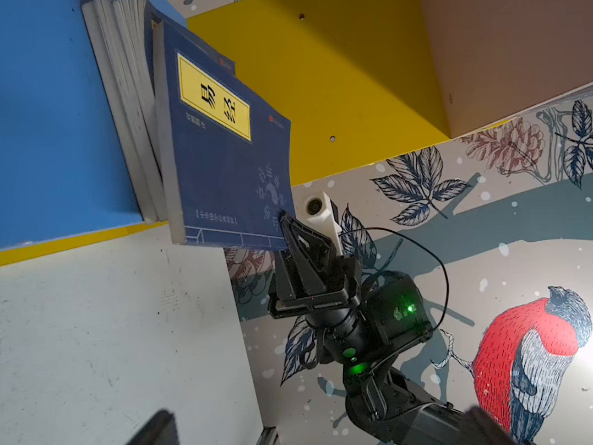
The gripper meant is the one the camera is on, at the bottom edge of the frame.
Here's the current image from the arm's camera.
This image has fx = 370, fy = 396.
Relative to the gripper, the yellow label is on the left.
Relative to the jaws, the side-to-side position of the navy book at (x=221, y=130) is 6.6 cm left.
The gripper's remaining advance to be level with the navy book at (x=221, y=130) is 20.6 cm.
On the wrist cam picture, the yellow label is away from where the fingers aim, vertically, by 4.1 cm up.
